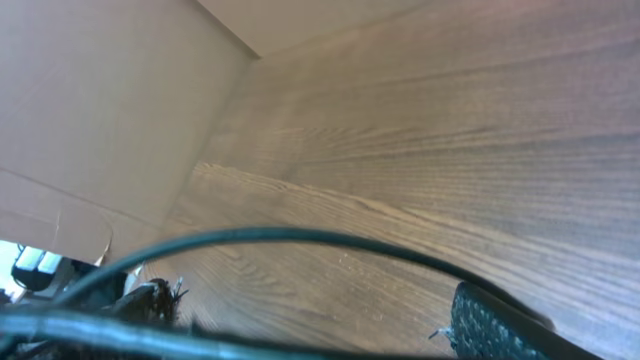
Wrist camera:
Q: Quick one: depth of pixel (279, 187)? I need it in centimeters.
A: 62.7 centimeters
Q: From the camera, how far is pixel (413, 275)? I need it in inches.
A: 14.4 inches
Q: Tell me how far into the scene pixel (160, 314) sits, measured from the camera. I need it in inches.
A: 3.5 inches
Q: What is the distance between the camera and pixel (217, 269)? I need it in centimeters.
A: 64.9 centimeters
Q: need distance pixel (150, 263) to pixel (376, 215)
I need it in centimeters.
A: 73.6 centimeters
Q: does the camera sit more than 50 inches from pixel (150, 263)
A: nope
